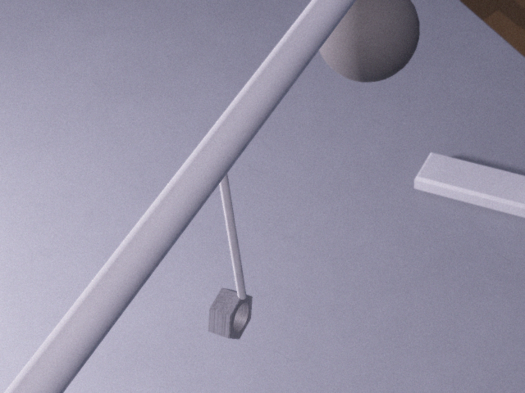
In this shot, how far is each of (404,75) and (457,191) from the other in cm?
14.3

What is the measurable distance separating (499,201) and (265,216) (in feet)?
0.513

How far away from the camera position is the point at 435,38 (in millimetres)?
1008

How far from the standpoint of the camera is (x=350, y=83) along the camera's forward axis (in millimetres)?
977

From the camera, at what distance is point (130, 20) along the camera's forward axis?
1065mm

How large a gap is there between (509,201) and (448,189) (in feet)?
0.139

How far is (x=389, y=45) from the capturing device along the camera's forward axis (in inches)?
18.87

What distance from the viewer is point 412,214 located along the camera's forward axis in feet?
2.851

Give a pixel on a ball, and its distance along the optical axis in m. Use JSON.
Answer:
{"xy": [373, 40], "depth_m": 0.477}

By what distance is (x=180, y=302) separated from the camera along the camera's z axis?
2.728 feet

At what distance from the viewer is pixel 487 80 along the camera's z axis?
3.163 ft

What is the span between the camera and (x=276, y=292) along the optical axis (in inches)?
32.66

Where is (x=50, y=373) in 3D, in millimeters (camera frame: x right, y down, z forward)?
(-56, 47, 342)

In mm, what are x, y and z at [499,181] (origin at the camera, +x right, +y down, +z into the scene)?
(158, -10, 867)

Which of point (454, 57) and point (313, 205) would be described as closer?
point (313, 205)

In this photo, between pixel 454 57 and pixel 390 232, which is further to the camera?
pixel 454 57

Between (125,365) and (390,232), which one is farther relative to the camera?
(390,232)

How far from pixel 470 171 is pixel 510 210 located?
1.60 inches
